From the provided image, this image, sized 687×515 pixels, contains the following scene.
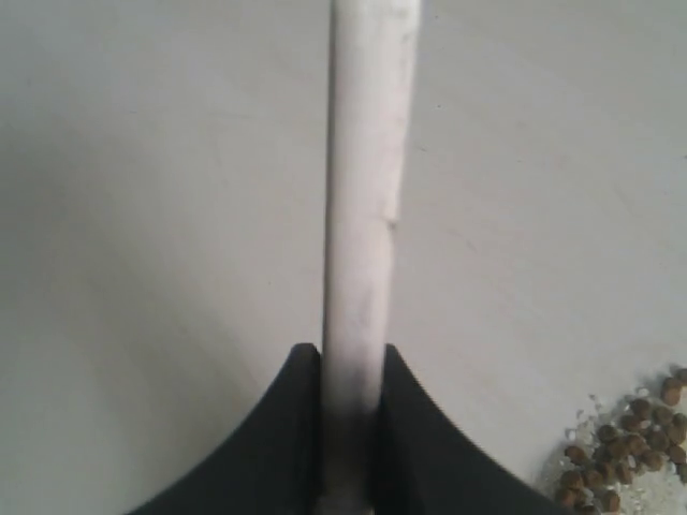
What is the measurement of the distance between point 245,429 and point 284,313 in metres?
0.192

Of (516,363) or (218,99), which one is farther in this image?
(218,99)

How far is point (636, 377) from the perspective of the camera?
244mm

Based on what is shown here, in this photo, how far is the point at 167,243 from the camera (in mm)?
303

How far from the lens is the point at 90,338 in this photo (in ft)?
0.893

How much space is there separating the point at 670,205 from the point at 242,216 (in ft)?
0.794

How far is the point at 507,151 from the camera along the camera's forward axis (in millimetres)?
327

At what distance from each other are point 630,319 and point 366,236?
234 mm

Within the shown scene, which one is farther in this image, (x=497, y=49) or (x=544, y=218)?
(x=497, y=49)

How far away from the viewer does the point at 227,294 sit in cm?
28.1

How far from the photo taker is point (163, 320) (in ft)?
0.902

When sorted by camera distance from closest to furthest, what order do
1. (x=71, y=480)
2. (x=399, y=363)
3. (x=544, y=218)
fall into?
(x=399, y=363), (x=71, y=480), (x=544, y=218)

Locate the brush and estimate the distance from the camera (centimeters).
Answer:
(365, 161), 7.1 centimeters

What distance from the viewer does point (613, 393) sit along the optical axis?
24.0cm

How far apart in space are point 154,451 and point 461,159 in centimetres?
23.0

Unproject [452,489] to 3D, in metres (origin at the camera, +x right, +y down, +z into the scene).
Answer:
(0.014, 0.031, 0.066)

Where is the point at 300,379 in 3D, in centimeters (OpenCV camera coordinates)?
(-0.8, 2.6, 9.7)

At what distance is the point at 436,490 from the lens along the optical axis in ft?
0.214
